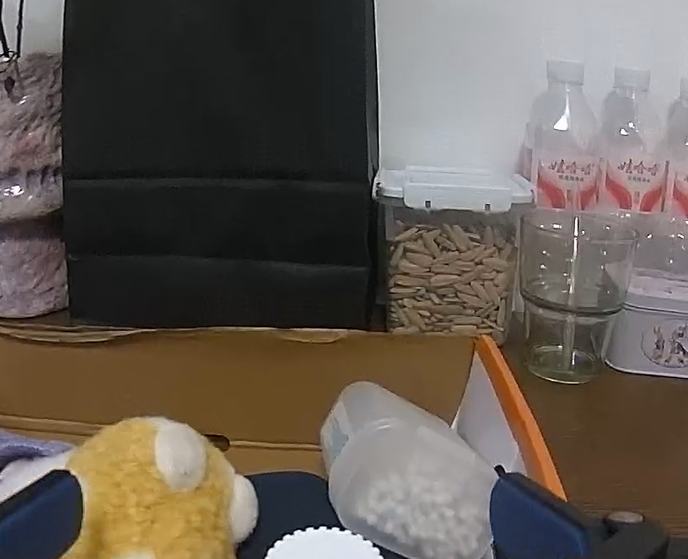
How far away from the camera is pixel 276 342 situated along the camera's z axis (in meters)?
0.316

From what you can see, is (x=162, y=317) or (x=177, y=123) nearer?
(x=177, y=123)

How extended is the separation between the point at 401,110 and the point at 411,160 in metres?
0.046

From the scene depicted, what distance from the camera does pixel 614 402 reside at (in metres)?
0.392

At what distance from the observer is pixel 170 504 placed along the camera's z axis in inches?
6.61

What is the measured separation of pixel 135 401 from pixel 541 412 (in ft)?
0.816

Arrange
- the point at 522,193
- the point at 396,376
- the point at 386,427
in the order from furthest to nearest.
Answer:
the point at 522,193 > the point at 396,376 > the point at 386,427

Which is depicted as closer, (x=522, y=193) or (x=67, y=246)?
(x=522, y=193)

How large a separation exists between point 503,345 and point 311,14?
28.6cm

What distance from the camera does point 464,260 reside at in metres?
0.456

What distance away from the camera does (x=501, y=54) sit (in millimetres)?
512

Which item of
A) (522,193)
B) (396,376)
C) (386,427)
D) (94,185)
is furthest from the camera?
(94,185)

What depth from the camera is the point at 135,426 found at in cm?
18.4

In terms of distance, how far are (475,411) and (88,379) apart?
210mm

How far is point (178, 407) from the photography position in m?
0.330

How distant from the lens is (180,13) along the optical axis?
434mm

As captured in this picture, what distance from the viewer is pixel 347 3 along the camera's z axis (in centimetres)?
40.7

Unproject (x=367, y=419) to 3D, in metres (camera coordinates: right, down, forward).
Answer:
(0.009, 0.054, 0.239)

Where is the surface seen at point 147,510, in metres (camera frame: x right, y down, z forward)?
(-0.056, 0.066, 0.164)

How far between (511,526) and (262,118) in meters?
0.379

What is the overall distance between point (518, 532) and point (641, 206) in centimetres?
43.5

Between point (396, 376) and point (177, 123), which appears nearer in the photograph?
point (396, 376)

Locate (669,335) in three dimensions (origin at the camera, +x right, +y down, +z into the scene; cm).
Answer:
(24.4, 3.7, 42.3)
